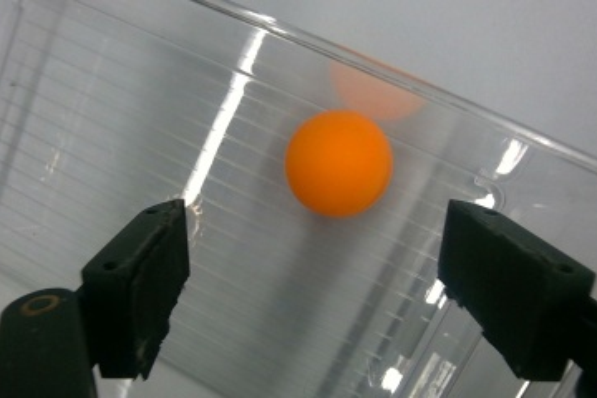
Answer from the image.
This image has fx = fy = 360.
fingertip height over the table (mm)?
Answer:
57 millimeters
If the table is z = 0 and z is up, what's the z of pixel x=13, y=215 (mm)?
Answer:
0 millimeters
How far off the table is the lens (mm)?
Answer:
170 millimeters
